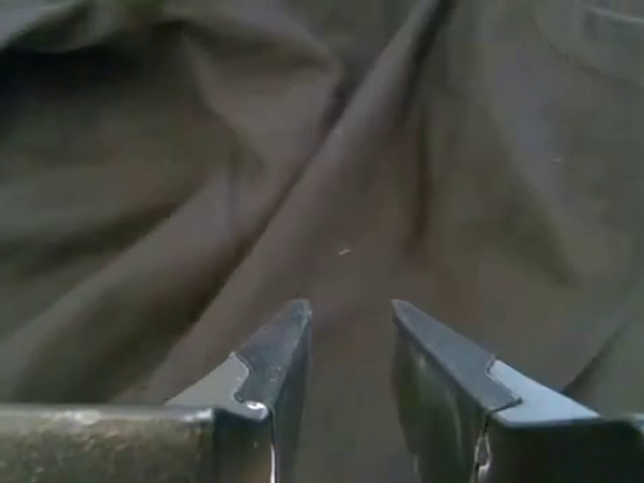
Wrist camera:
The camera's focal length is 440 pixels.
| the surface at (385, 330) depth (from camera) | 15.9 centimeters |
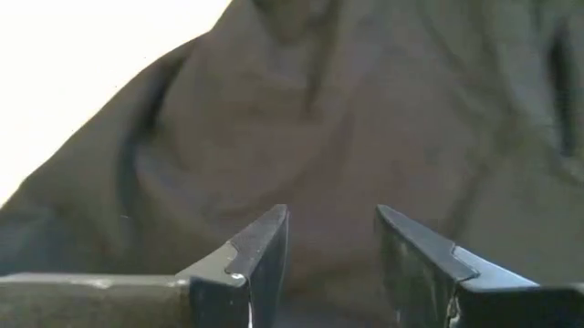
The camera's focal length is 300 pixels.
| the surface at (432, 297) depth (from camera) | 6.4 centimeters |
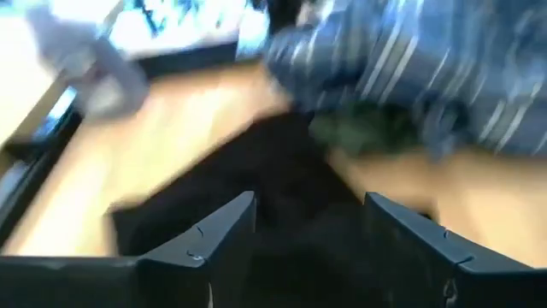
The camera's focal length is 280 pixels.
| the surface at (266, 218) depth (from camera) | 28.3 centimeters |
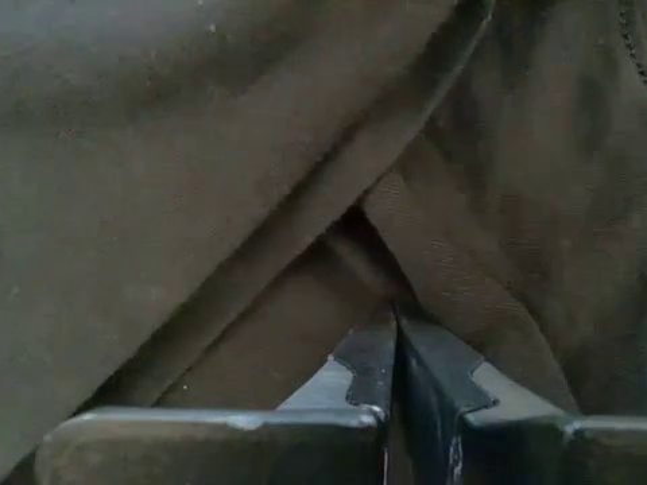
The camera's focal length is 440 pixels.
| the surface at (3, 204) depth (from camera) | 10.3 centimeters |
